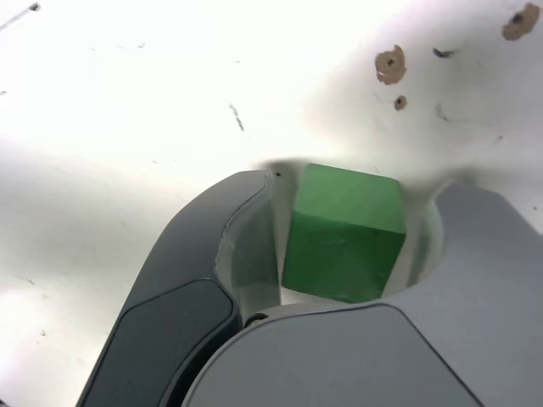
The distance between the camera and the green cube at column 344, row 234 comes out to 120 millimetres.
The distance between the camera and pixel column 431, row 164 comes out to 136 millimetres.
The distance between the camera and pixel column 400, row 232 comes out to 116 millimetres.
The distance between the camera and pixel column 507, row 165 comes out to 129 millimetres.
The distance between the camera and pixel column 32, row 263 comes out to 243 millimetres.
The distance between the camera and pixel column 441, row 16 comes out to 108 millimetres.
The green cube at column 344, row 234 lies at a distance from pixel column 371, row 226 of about 10 millimetres.
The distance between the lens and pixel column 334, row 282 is 130 millimetres.
